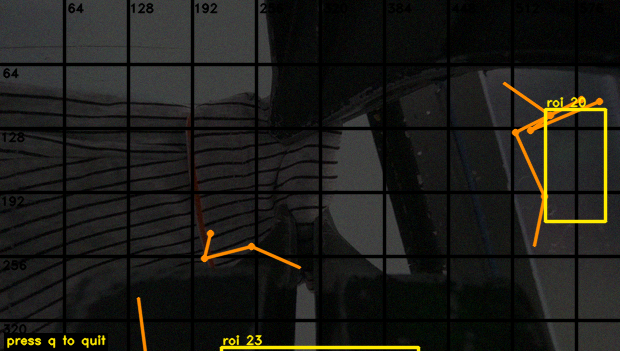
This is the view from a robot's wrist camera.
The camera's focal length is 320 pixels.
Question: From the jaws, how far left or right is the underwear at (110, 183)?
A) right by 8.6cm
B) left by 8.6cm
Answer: B) left by 8.6cm

